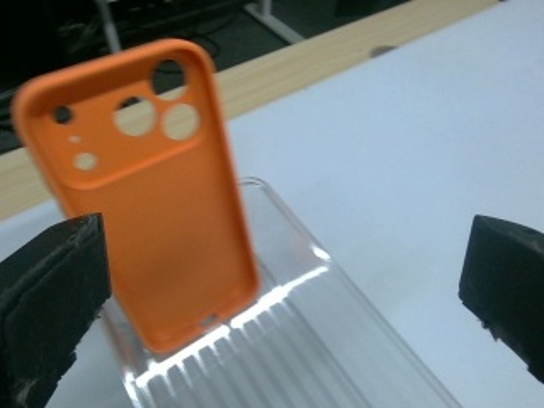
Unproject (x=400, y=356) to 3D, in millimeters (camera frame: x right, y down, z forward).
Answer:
(75, 89, 220)

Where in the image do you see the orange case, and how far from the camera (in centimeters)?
(141,182), 15.9 centimeters

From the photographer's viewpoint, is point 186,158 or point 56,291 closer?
point 56,291

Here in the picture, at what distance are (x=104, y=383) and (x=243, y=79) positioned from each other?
1.068ft

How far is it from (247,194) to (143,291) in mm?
121

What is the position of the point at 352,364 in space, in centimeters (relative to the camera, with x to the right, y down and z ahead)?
(4.6, 9.3, 21.5)

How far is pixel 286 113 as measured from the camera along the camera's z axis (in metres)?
0.347

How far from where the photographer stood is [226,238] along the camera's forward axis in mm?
199

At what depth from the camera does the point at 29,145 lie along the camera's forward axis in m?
0.123

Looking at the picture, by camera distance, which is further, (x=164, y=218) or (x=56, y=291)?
(x=164, y=218)

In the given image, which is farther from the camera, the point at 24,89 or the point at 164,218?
the point at 164,218

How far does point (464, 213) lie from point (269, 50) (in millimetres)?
1515

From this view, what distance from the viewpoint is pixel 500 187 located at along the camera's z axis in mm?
305

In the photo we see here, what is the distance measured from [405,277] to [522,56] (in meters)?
0.331

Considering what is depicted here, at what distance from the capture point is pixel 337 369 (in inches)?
8.35

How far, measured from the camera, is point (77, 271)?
0.071m

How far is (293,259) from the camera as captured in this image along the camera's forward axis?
25.4 centimetres

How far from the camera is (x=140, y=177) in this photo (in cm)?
15.7
